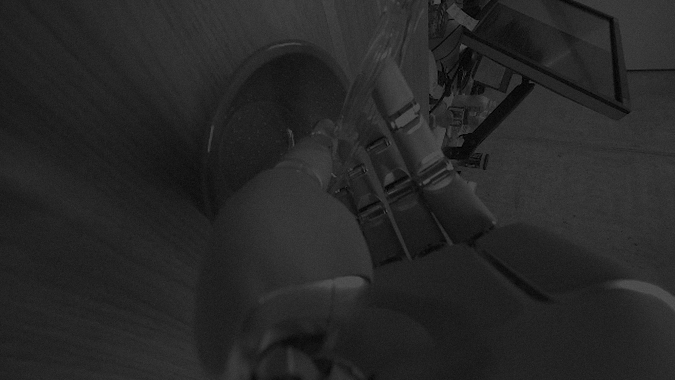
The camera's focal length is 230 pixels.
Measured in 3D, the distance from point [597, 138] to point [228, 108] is seventy-six inches.
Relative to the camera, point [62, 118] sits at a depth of five inches.
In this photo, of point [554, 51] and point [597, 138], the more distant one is point [597, 138].
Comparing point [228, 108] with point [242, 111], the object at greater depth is point [242, 111].
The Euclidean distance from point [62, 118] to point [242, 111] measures four inches.
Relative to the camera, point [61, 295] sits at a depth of five inches.
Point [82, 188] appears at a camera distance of five inches.
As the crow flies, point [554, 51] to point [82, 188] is thirty-five inches.
